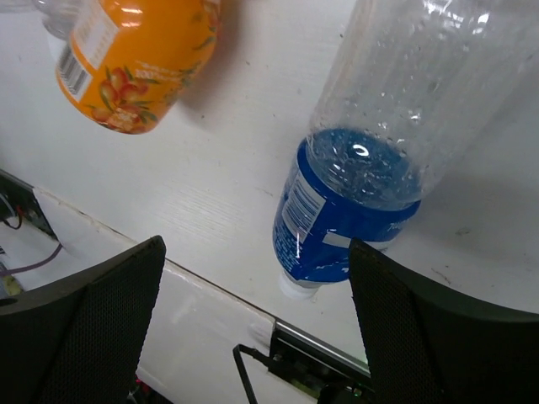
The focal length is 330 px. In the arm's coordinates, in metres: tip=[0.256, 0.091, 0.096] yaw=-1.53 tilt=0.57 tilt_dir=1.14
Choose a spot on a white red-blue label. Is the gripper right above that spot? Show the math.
White red-blue label: at (317, 225)
Going straight down, the gripper lands at: (285, 210)
Error right in the image ≈ 0.019 m
Error up in the image ≈ 0.002 m
Image right, in the arm's axes = (cos(yaw), sin(yaw)) = (cos(-1.53), sin(-1.53)) = (0.041, -0.999)
Image up, in the arm's axes = (-sin(yaw), cos(yaw)) = (0.999, 0.041)
Move = error right × image right + error up × image up = 0.019 × (0.041, -0.999) + 0.002 × (0.999, 0.041) = (0.003, -0.019) m
New position = tip + move = (0.256, 0.091) + (0.003, -0.019) = (0.259, 0.072) m
Distance to move = √(0.003² + (-0.019)²) = 0.019 m
Lined up (within 0.02 m)? 0.019 < 0.02, so yes
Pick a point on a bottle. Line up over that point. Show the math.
Bottle: at (424, 71)
Going straight down, the gripper lands at: (285, 210)
Error right in the image ≈ 0.042 m
Error up in the image ≈ 0.061 m
Image right, in the arm's axes = (cos(yaw), sin(yaw)) = (cos(-1.53), sin(-1.53)) = (0.041, -0.999)
Image up, in the arm's axes = (-sin(yaw), cos(yaw)) = (0.999, 0.041)
Move = error right × image right + error up × image up = 0.042 × (0.041, -0.999) + 0.061 × (0.999, 0.041) = (0.063, -0.039) m
New position = tip + move = (0.256, 0.091) + (0.063, -0.039) = (0.319, 0.052) m
Distance to move = √(0.063² + (-0.039)²) = 0.074 m
Already lined up (within 0.02 m)? 0.074 ≥ 0.02, so no
